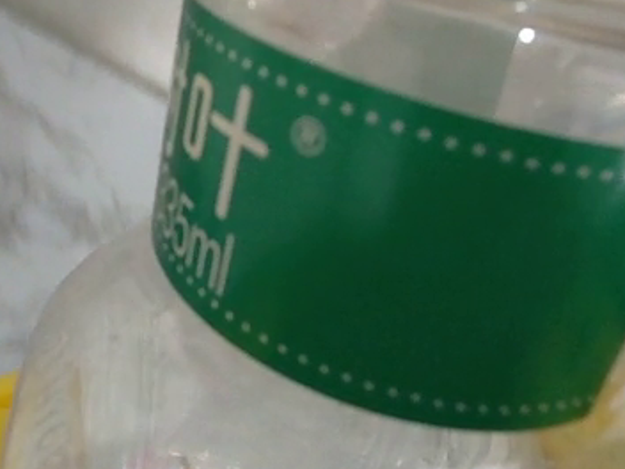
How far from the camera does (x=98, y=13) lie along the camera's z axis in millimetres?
509

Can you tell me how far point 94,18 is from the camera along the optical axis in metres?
0.512

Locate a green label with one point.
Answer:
(439,240)

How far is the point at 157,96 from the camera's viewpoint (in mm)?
584

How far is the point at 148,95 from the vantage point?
574 millimetres

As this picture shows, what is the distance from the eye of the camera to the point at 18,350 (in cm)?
37.6

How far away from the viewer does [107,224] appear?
47.1cm

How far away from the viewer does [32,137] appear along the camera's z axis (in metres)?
0.449

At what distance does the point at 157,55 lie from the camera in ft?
1.842

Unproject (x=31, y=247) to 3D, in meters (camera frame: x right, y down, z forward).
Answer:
(-0.167, 0.008, 0.410)
